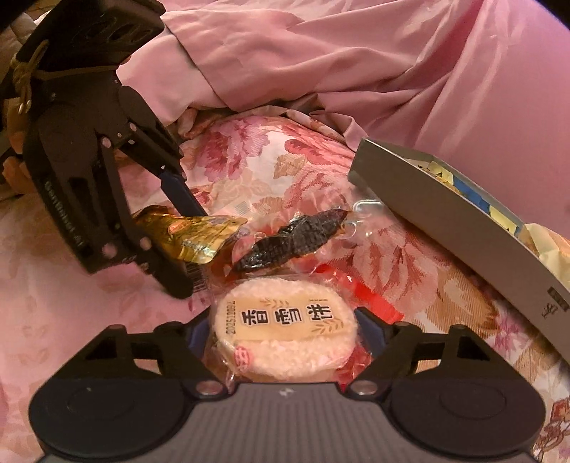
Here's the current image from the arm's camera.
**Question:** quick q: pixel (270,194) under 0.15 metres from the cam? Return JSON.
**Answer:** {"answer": false}

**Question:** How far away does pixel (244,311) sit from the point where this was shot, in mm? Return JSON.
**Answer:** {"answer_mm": 113}

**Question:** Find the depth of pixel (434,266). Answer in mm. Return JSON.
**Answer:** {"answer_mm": 162}

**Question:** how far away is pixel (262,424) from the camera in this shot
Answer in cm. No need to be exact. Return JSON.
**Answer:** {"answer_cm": 4}

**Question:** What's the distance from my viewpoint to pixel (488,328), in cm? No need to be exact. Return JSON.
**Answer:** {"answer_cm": 14}

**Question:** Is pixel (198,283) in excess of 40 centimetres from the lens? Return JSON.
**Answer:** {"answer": false}

